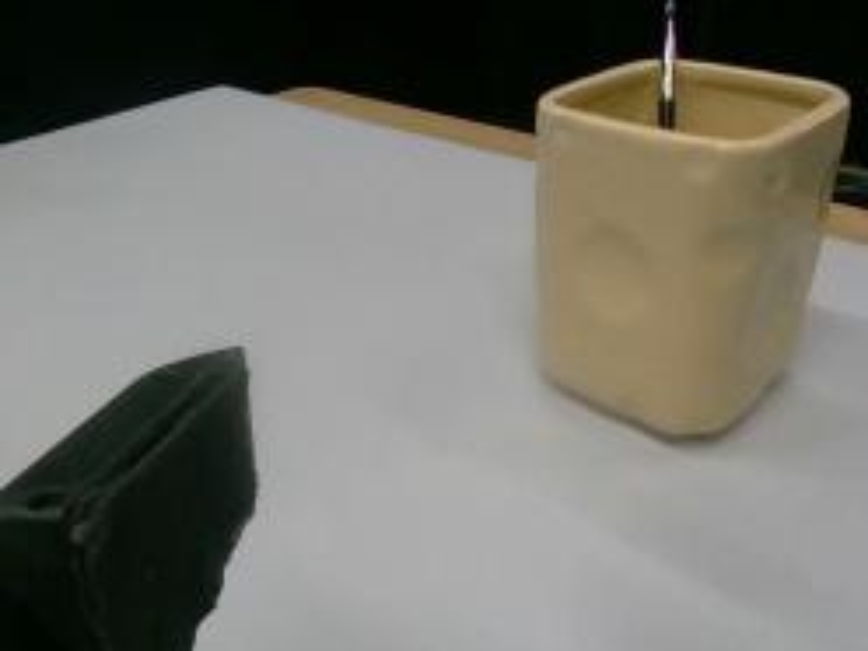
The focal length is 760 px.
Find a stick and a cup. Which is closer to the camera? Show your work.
Stick: pixel (666, 61), depth ~ 28.0 cm
Cup: pixel (684, 239), depth ~ 22.3 cm
Depths: 22.3 < 28.0
Closer to the camera: cup
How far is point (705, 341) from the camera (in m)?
0.240
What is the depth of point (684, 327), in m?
0.239
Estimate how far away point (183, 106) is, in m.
0.643
